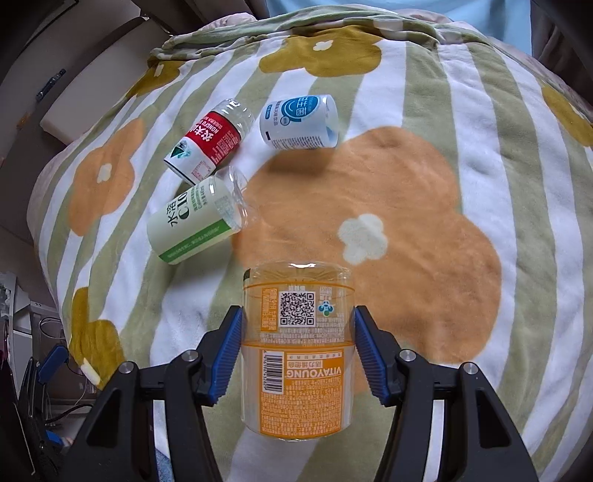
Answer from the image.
Along the camera's optical axis, how much farther is the surface at column 215, row 279 than the surface at column 285, row 432? Round it.
14 centimetres
is the orange label near column 297, row 349 closer than 4 centimetres to the camera
Yes or no?
no
As seen in the photo, which lies farther from the camera: the surface at column 351, row 58 or the surface at column 459, row 358?
the surface at column 351, row 58
How far is the surface at column 256, row 211 located from the orange label near column 297, row 349? Round it.
17 centimetres
What's the camera's distance to the surface at column 143, row 267? Round it.
25 centimetres
In this picture, how far from the camera is the surface at column 328, row 214? Round it.
21 centimetres
Along the viewing direction, how far away is the surface at column 256, row 211? Round it.
23 centimetres
Length of the straight line joining the surface at column 328, row 214 and the surface at column 215, row 279? Round it.
12 centimetres
